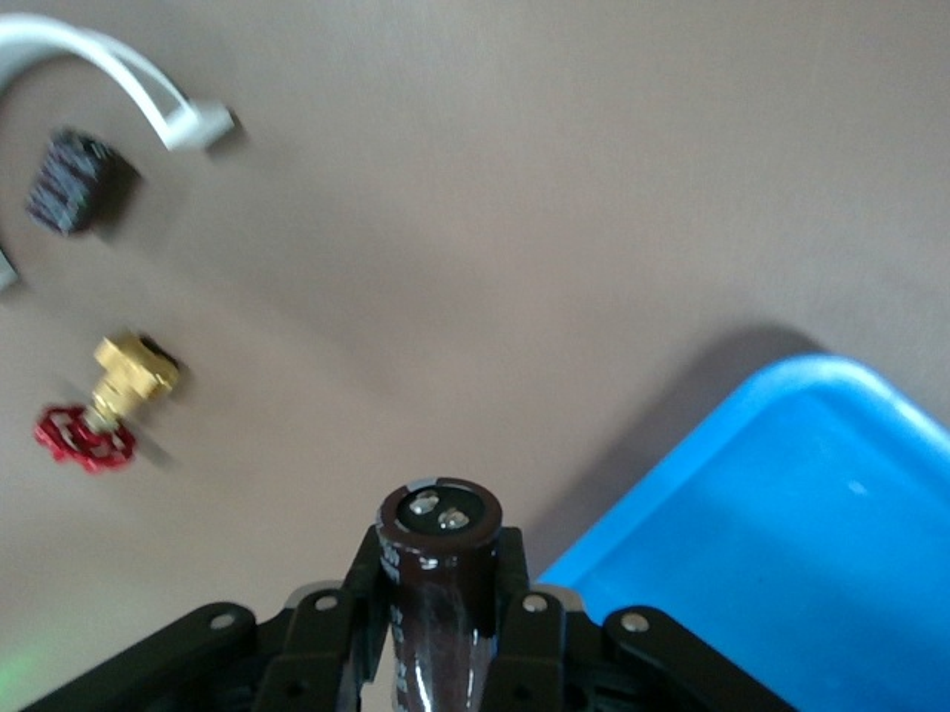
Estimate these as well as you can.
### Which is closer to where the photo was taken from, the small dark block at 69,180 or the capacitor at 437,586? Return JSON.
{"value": "capacitor"}

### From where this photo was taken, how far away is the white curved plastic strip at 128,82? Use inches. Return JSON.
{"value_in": 10.3}

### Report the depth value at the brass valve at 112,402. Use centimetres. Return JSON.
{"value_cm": 31.4}

